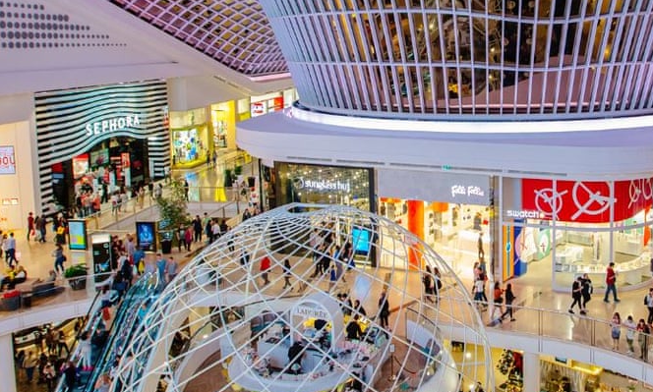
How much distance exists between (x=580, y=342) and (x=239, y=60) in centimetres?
3889

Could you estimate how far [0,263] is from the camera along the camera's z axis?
3117 centimetres

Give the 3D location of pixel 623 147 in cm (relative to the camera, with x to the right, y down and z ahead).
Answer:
(892, -144, 2318)

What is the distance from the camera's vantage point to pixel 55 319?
86.2 ft

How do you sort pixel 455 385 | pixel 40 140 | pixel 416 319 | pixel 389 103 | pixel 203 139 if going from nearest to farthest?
pixel 455 385 → pixel 416 319 → pixel 389 103 → pixel 40 140 → pixel 203 139

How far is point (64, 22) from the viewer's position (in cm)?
3645

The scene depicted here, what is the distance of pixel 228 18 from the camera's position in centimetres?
5011

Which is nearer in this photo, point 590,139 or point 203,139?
point 590,139

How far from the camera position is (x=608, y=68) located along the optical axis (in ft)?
88.7

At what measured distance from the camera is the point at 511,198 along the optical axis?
1007 inches

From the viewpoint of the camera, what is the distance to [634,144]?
23573 mm

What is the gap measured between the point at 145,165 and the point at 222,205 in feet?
36.8

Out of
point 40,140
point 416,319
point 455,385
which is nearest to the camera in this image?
point 455,385

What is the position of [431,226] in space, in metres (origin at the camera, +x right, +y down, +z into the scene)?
(3.80, 1.10, 28.58)

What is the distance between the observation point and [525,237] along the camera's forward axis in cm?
2660

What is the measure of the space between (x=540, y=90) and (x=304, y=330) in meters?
14.4

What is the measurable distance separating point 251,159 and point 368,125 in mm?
26462

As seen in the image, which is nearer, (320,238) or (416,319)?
(320,238)

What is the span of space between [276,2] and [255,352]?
16.8 metres

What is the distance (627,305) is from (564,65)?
28.2 ft

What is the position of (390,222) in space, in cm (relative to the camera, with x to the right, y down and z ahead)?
(130, 53, 1590)

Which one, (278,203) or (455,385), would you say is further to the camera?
(278,203)

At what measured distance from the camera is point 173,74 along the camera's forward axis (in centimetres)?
4614
